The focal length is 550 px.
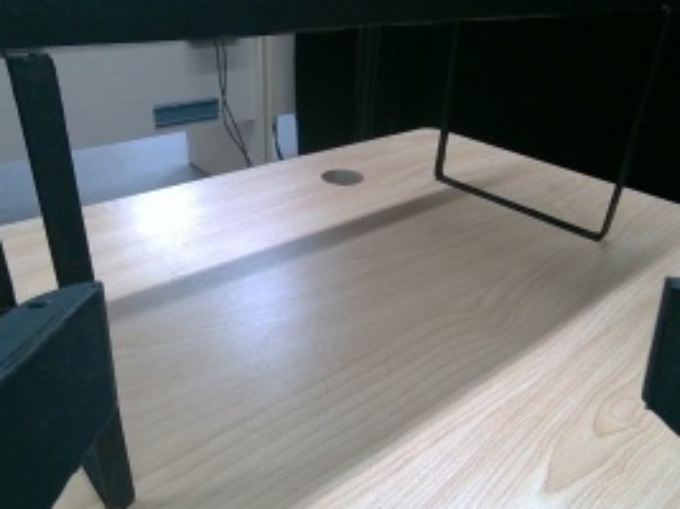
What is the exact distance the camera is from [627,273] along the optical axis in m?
0.53

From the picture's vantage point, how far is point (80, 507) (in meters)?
0.29

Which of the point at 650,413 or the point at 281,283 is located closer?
the point at 650,413

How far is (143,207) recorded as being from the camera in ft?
2.11

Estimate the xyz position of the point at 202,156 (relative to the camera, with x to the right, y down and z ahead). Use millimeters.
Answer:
(-630, -448, 2518)

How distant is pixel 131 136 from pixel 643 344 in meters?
1.73

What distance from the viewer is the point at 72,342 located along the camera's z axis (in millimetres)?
76

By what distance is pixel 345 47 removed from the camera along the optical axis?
183.3 cm

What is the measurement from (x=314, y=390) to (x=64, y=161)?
0.24 meters

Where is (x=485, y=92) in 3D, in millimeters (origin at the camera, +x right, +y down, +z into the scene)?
(374, -418, 1454)

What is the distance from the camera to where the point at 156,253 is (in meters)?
0.54

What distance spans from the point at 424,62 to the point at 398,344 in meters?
1.46

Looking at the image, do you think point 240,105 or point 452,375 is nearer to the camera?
point 452,375

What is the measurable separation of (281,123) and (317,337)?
1909 millimetres

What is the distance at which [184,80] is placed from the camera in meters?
1.86

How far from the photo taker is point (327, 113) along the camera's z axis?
201.1 cm

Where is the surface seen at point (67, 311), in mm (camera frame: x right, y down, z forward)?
(-38, 8, 76)

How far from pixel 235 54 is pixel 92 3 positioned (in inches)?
73.91

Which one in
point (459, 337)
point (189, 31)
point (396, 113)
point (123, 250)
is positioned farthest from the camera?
point (396, 113)

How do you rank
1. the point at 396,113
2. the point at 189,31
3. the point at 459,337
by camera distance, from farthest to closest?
the point at 396,113
the point at 459,337
the point at 189,31

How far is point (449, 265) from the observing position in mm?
537

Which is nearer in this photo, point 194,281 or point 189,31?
point 189,31

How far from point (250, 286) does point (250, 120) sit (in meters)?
1.69
